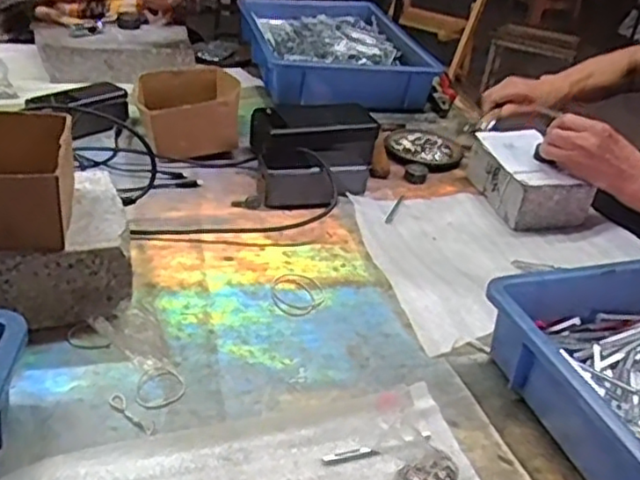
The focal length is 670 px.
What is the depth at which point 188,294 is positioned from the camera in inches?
25.06

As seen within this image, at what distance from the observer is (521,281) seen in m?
0.592

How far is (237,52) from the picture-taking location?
46.09 inches

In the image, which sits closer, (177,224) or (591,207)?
(177,224)

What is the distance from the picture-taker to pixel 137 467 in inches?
18.03

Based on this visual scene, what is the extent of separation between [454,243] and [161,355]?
0.367 metres

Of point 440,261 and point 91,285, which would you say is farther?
point 440,261

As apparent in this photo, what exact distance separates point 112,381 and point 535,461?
0.336 m

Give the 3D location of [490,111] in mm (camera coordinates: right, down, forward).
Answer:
(255, -193, 1011)

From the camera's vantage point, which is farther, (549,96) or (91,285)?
(549,96)

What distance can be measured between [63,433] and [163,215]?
0.302m

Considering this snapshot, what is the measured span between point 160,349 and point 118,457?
0.392ft

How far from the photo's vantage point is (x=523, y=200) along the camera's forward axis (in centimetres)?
78.6

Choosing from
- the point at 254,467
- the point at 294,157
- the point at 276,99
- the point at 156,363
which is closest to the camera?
the point at 254,467

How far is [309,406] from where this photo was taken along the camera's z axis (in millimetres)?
541

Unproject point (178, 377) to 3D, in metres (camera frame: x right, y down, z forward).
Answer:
(-0.116, 0.112, 0.550)

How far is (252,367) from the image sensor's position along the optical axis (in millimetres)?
570

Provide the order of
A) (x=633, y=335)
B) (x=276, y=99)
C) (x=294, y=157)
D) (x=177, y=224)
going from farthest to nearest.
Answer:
1. (x=276, y=99)
2. (x=294, y=157)
3. (x=177, y=224)
4. (x=633, y=335)

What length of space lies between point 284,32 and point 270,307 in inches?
29.29

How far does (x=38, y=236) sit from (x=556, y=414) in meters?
0.432

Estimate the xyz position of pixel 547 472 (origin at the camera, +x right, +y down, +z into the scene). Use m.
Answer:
(0.173, 0.177, 0.512)

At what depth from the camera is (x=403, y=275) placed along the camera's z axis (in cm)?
68.2

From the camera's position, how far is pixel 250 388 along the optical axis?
55.3 cm
